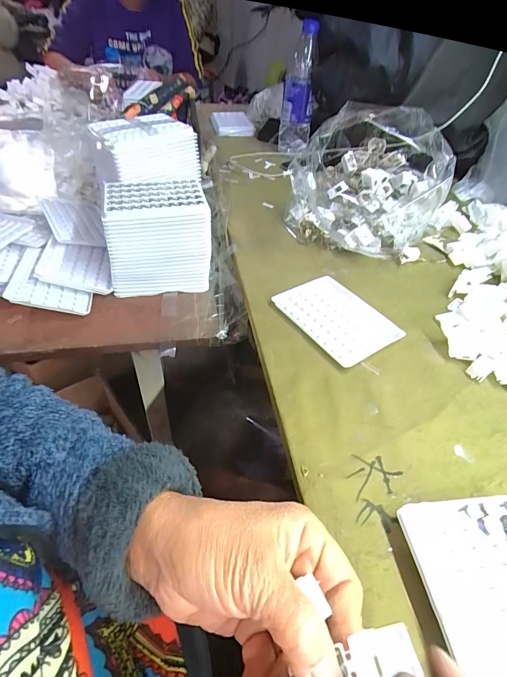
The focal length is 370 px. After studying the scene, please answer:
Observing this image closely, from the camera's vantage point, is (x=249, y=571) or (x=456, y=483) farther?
(x=456, y=483)

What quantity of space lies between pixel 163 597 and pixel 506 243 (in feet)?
1.945

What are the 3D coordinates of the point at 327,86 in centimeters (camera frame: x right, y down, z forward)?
(14.1, -47.8, 69.6)

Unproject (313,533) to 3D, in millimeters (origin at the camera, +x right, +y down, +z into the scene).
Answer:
(33, 107, 201)

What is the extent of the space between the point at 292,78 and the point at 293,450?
0.725 meters

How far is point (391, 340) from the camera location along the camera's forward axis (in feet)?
1.328

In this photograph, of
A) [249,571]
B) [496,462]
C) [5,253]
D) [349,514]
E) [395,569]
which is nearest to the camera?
[249,571]

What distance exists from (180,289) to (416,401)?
1.097 ft

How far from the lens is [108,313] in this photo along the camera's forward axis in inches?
18.57

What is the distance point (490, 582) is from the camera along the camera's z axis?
24.1 centimetres

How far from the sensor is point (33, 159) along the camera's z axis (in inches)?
24.87

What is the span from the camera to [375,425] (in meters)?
0.331

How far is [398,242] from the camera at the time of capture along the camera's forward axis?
0.529 metres

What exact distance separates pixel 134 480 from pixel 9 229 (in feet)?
1.599

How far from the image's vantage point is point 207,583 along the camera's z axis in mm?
171

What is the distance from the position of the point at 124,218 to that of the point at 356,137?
374mm

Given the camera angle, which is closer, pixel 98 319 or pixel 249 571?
pixel 249 571

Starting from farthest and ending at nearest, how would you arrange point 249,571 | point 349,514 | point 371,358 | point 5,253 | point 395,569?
point 5,253 > point 371,358 > point 349,514 > point 395,569 > point 249,571

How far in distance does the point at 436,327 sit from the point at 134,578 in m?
0.388

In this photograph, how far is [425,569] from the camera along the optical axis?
243 millimetres

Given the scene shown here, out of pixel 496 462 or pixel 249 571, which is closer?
pixel 249 571

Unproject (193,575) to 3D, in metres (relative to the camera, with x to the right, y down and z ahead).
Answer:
(-0.029, 0.112, 0.174)

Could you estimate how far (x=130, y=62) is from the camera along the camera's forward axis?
1263 mm
